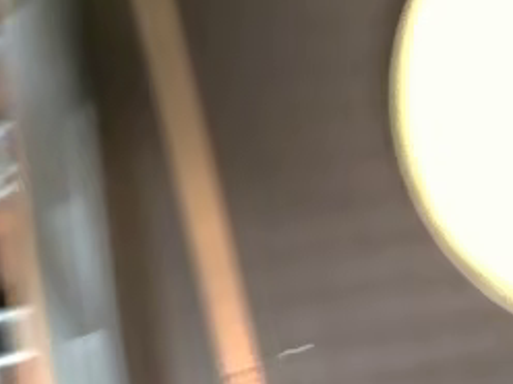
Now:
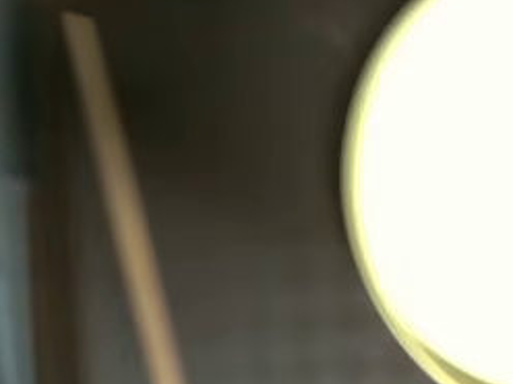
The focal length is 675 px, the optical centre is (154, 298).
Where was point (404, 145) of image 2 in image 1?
[455, 66]
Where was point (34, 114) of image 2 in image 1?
[92, 54]
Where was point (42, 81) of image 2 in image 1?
[98, 21]
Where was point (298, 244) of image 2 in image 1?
[355, 169]
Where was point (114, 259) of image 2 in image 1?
[177, 192]
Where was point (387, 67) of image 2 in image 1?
out of view
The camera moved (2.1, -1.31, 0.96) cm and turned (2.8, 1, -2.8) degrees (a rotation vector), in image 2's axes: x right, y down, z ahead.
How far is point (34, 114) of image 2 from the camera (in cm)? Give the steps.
In image 1: (92, 54)
Lens distortion: small
Corrected for the turn = (92, 54) rotated by (-2.8, -1, 2.8) degrees = (92, 87)
Disparity in x = 92 - 34 = 58 px
Pixels from centre = 92 - 154 = -62 px
Depth = (focal length · move right - pixels from centre · move ahead) / disparity = (675 · 2.1 - (-62) · 0.96) / 58 = (1417.5 - (-59.52)) / 58 = 1477.02 / 58 = 25.5 cm
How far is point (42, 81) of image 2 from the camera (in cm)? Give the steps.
In image 1: (98, 21)
Lens distortion: small
Corrected for the turn = (98, 21) rotated by (-2.8, -1, 2.8) degrees = (100, 56)
Disparity in x = 100 - 42 = 58 px
Pixels from centre = 100 - 154 = -54 px
Depth = (focal length · move right - pixels from centre · move ahead) / disparity = (675 · 2.1 - (-54) · 0.96) / 58 = (1417.5 - (-51.84)) / 58 = 1469.34 / 58 = 25.3 cm
